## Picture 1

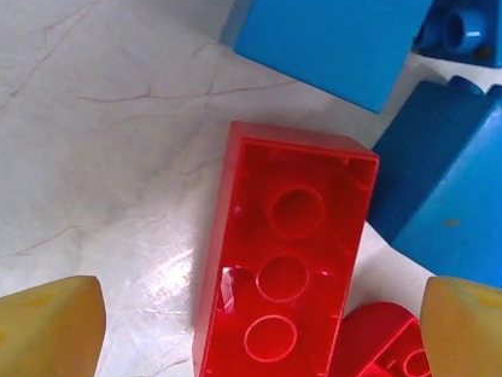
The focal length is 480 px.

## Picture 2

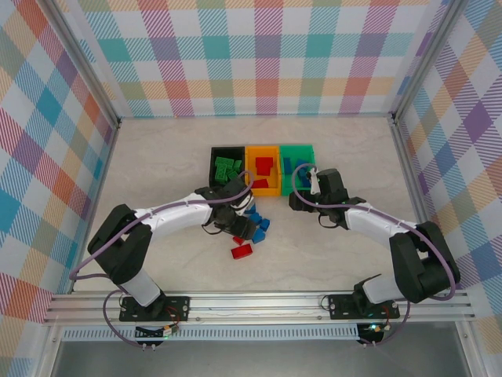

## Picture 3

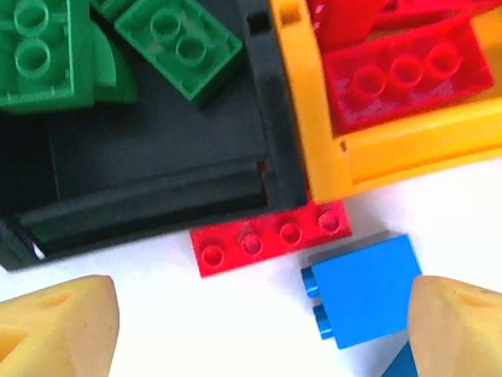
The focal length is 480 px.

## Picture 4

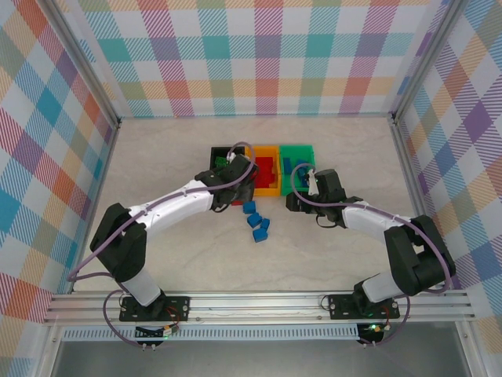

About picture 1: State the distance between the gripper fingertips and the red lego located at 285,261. Distance is 18 millimetres.
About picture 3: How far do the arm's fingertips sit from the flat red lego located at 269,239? roughly 98 millimetres
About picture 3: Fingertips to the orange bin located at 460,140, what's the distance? Approximately 110 millimetres.
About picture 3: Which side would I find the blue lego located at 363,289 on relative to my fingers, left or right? Looks like right.
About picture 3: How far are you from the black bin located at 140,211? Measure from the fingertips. I estimate 92 millimetres.
